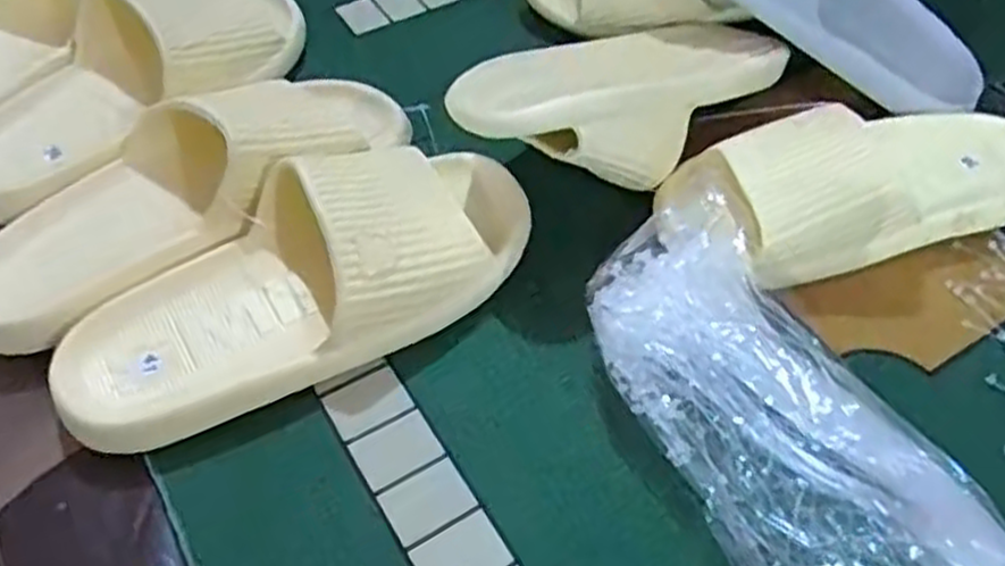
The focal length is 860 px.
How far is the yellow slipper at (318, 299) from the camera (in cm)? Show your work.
Opposite edges: (50, 385), (523, 189)
Physical span across the line of sight ≈ 26.4 cm
Apparent span = √((523 - 50)² + (385 - 189)²) = 512 px
Depth = focal length · physical span / apparent span = 860 · 26.4 / 512 = 44.3 cm
